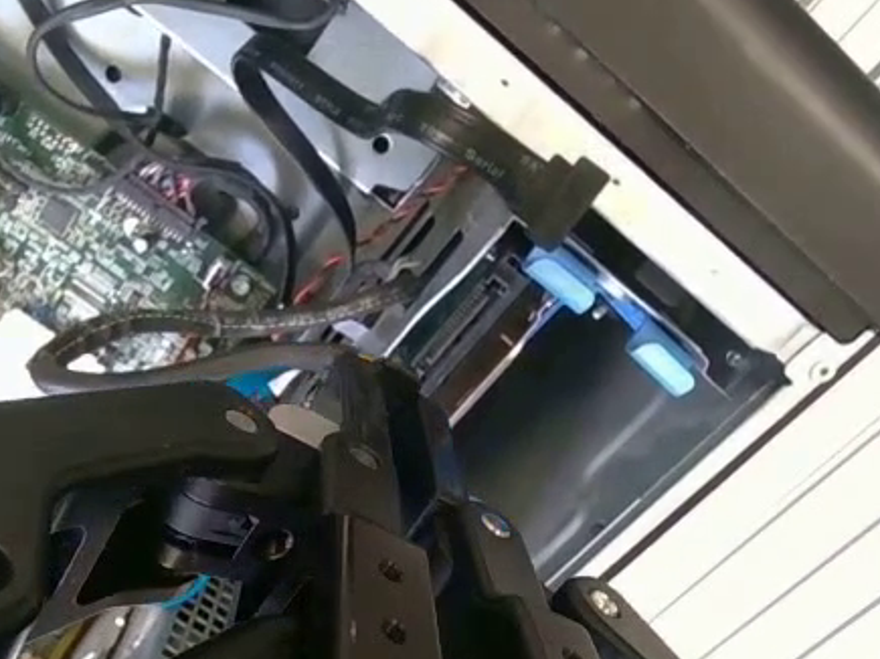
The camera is 321 millimeters above the work surface.
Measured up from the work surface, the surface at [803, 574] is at 0 millimeters.
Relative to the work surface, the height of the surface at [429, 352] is 142 millimeters.
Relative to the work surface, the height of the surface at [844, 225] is 163 millimeters.
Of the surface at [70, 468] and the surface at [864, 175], the surface at [70, 468] is higher.
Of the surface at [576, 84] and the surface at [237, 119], the surface at [237, 119] is lower.
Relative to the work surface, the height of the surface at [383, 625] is 254 millimeters.
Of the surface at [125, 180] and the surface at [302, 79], the surface at [302, 79] is higher.
